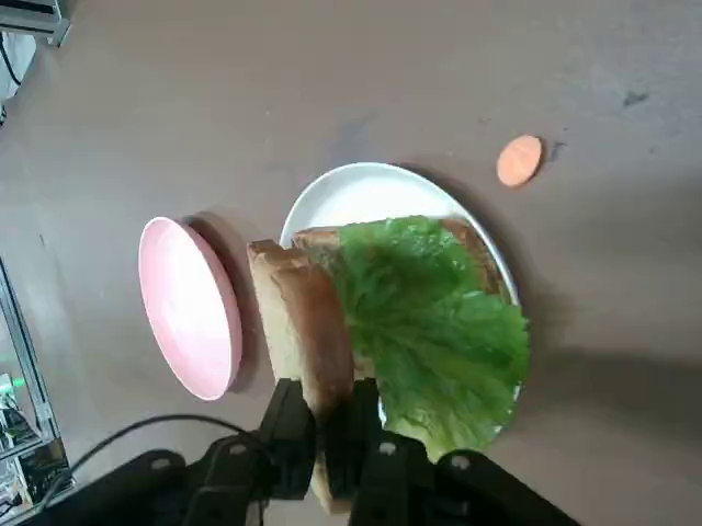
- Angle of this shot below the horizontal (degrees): 44
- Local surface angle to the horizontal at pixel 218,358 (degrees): 12
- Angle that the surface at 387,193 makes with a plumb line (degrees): 86
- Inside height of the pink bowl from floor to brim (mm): 22
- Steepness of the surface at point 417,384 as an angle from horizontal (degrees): 15
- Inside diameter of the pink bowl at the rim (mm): 190
